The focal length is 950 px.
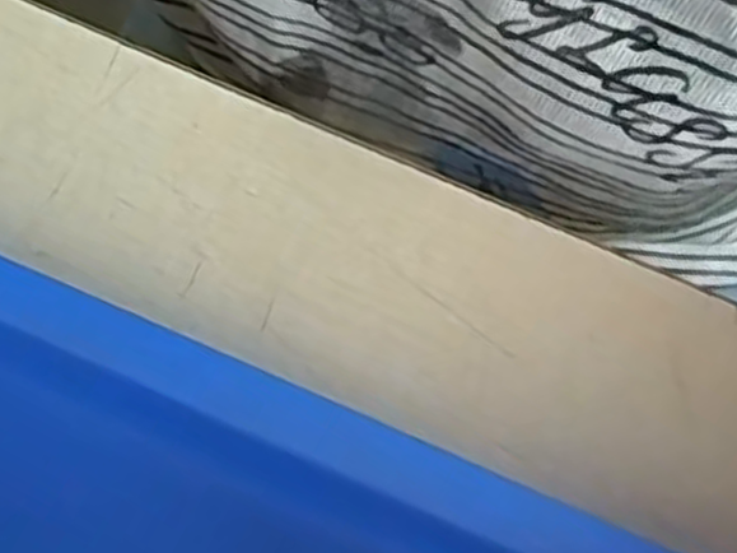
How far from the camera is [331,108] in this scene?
29.9 centimetres

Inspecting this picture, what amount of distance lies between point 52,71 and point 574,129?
14.7 centimetres

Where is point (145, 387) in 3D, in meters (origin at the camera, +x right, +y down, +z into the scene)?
(-0.060, 0.029, 0.251)

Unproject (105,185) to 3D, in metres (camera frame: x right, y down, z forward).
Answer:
(-0.074, -0.026, 0.259)

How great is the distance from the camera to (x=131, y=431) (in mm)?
250

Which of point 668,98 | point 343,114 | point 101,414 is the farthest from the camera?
point 343,114

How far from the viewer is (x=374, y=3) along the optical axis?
24.1cm

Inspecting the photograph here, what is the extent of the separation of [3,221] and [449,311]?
125mm

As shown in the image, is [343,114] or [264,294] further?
[343,114]

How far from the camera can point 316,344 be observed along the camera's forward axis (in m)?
0.25

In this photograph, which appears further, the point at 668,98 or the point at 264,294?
the point at 264,294

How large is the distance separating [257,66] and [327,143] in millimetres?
48

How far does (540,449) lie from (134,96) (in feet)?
0.48

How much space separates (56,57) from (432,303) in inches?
5.08

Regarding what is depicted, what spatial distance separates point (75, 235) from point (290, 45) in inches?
3.35

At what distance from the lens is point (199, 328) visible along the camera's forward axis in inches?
9.94

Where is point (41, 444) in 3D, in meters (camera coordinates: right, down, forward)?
(-0.086, 0.044, 0.246)

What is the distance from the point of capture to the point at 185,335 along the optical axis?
251mm

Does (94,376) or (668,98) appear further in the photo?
(94,376)

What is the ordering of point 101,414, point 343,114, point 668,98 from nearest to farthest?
point 668,98 → point 101,414 → point 343,114

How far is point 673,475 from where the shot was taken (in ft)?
0.84

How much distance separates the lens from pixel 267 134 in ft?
0.87

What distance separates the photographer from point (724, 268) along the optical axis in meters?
0.39
